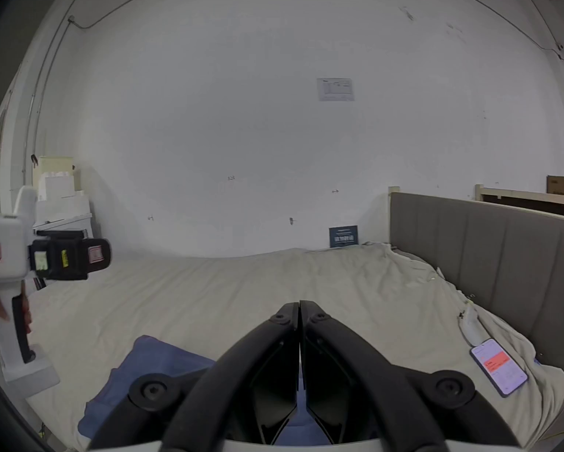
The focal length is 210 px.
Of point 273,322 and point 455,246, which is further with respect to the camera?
point 455,246

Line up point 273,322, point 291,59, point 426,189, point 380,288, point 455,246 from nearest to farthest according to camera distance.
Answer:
point 273,322 < point 455,246 < point 380,288 < point 291,59 < point 426,189

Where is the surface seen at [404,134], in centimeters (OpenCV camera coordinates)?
(76.7, -57.7, 108.0)

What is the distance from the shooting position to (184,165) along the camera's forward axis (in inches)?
47.48

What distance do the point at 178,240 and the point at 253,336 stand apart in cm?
140.8

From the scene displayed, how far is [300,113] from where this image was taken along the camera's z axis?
110.4 centimetres

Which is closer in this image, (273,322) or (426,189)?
(273,322)

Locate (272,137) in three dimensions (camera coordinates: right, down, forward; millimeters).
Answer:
(-65, -510, 1143)

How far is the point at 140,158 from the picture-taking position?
3.981 feet

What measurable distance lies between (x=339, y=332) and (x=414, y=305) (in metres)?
0.599

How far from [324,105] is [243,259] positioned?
1012 mm

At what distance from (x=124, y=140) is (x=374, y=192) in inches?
70.45

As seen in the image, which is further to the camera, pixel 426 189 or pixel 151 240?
pixel 151 240

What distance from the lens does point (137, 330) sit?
0.508m

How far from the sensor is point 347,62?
100.7 cm

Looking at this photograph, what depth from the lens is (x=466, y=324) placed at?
33.8 cm

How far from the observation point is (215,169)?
119.9 cm

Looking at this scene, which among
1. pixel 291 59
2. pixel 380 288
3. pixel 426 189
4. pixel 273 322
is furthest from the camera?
pixel 426 189

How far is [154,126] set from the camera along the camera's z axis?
45.80 inches

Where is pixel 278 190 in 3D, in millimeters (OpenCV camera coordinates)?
(-21, -203, 1202)

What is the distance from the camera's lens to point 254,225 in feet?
4.100

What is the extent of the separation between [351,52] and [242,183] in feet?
3.676

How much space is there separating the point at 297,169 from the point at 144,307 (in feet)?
3.351
